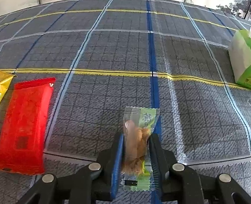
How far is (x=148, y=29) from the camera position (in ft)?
0.840

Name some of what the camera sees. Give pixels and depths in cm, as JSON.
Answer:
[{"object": "red packet", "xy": [25, 123], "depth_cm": 12.9}, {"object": "desk", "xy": [188, 53], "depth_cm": 21.5}]

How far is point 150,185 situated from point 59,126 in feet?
0.328

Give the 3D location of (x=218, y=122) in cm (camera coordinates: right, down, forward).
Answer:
(9.8, 2.2, 14.3)

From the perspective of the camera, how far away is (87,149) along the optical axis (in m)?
0.130

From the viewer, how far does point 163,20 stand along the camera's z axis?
0.285 m

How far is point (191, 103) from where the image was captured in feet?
0.519

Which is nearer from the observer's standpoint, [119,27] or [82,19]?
[119,27]

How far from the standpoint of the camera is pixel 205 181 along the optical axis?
0.212ft

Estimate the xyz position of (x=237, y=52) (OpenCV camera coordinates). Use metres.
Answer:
(0.169, -0.074, 0.180)

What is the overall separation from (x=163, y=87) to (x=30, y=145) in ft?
0.494

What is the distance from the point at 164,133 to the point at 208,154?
0.047 meters

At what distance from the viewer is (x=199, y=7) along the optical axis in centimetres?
37.8

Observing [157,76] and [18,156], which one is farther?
[157,76]

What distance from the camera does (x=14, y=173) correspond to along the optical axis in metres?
0.109

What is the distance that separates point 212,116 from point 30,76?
0.774ft

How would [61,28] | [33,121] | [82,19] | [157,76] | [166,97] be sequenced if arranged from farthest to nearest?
[82,19] > [61,28] > [157,76] > [166,97] > [33,121]

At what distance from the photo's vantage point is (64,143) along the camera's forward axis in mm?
132
